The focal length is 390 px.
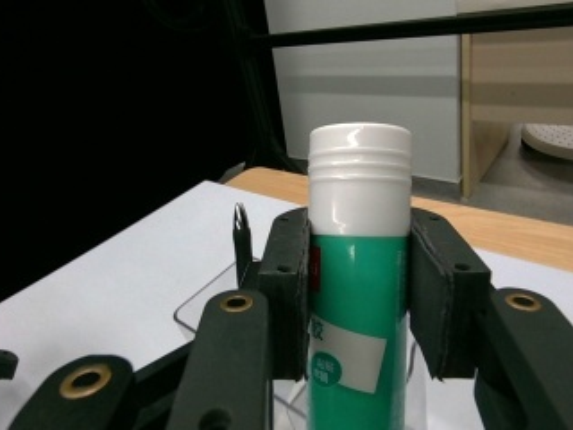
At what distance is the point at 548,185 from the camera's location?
1.459m

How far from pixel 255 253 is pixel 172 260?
10.2 cm

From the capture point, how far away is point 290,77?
1716 mm

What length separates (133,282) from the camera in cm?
44.9

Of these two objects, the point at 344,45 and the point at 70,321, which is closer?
the point at 70,321

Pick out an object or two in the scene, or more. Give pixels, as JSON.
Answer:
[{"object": "glue stick", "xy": [357, 269]}]

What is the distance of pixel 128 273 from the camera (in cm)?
46.4

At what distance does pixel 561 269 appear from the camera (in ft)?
1.109

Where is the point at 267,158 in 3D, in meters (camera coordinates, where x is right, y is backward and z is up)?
(-0.073, -1.601, 0.229)

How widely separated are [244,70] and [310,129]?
0.466 m

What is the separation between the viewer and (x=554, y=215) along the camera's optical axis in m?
1.302

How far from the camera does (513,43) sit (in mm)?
1129

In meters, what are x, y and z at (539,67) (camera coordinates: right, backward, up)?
(0.781, -1.124, 0.457)

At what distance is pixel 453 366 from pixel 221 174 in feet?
5.734

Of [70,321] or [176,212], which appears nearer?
[70,321]

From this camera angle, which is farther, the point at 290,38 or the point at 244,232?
the point at 290,38

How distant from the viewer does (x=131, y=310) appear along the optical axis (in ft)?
1.330

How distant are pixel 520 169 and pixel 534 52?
635 mm
